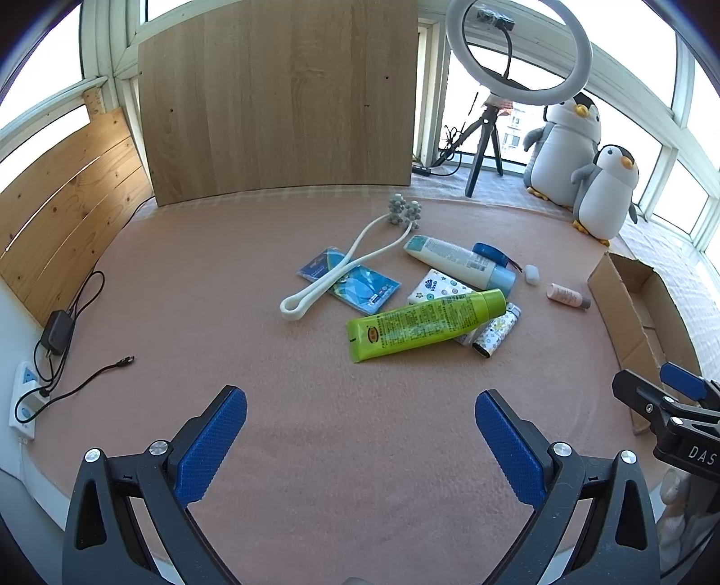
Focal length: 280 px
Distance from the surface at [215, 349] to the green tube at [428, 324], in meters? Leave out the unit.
0.221
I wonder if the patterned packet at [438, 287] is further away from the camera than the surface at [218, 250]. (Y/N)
N
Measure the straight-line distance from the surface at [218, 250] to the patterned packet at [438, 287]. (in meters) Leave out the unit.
0.312
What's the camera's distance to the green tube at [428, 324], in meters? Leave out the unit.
0.256
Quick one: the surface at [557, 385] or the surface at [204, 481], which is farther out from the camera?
surface at [557, 385]
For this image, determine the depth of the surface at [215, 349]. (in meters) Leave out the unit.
0.264
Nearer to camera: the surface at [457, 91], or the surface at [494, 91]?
surface at [494, 91]
